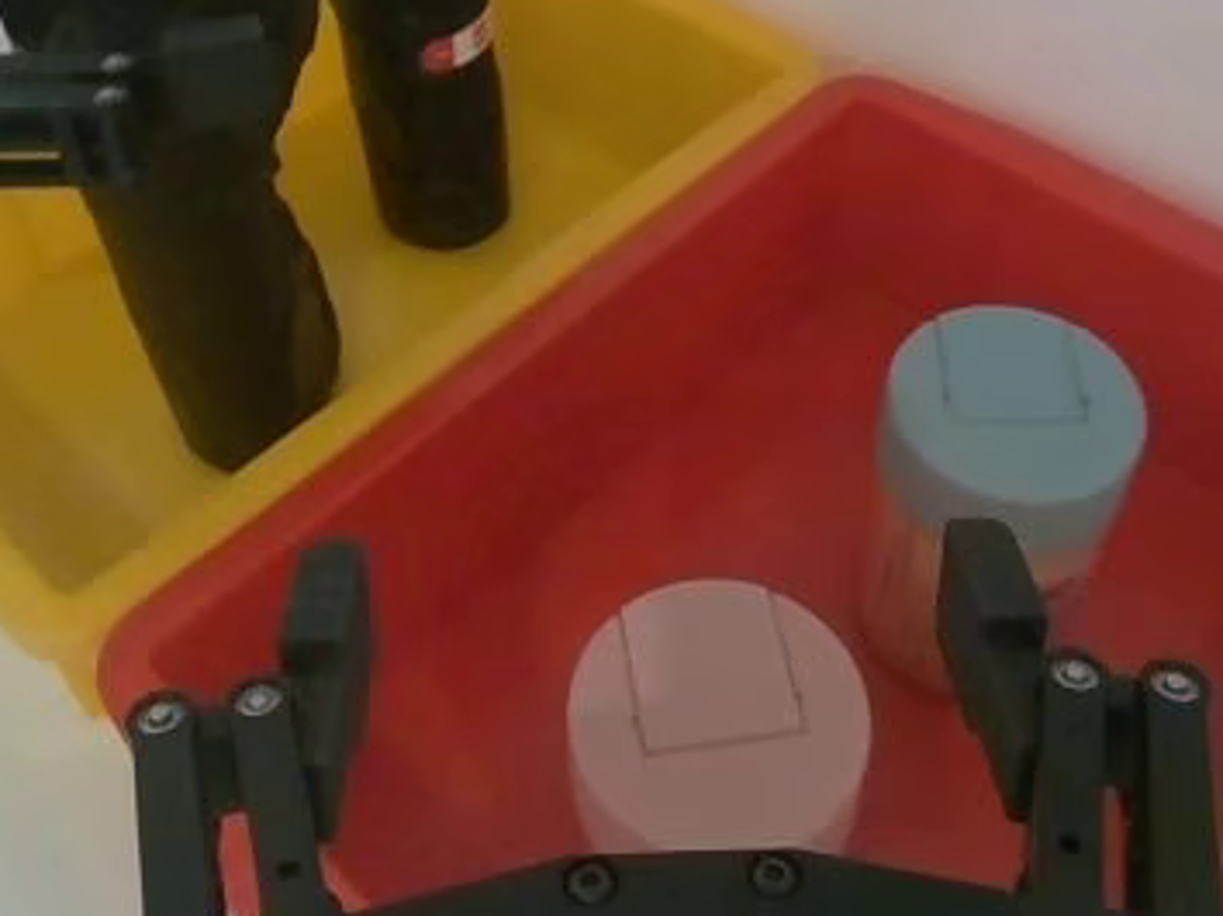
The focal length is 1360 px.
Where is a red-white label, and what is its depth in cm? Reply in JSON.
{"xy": [440, 57], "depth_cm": 35.6}
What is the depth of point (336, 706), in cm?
14.9
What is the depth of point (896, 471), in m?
0.261
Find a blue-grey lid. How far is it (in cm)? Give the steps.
Location: (1010, 409)
Endpoints: (887, 401), (1142, 448)
Apparent size = √((1142 - 887)² + (448 - 401)²) = 259 px
Real size ≈ 4.7 cm
Distance = focal length · real size / apparent size = 1360 · 4.7 / 259 = 24.7 cm
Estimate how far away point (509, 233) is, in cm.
40.5
